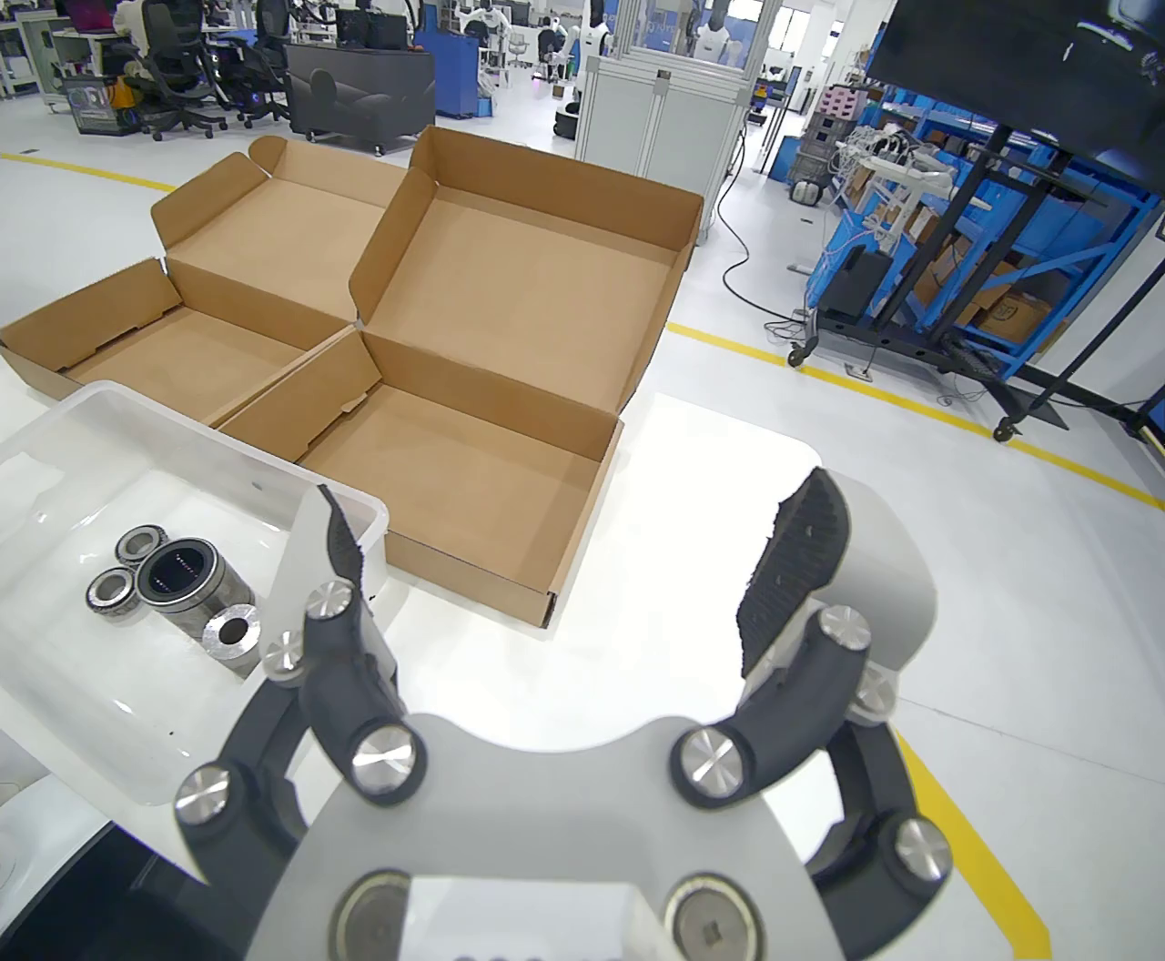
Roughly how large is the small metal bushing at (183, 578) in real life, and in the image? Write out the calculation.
Real size ~ 6.2 cm
Edge pixels: (157, 549), (215, 615)
Size in pixels = sqrt((215 - 157)**2 + (615 - 549)**2) = 88 px
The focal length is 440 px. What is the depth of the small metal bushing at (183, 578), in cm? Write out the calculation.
Depth = focal length * real size / size in pixels = 440 * 6.2 / 88 = 31.0 cm
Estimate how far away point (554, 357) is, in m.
0.466
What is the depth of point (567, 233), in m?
0.491
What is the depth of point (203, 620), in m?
0.295
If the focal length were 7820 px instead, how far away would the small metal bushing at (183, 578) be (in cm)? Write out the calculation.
Depth = focal length * real size / size in pixels = 7820 * 6.2 / 88 = 551.0 cm
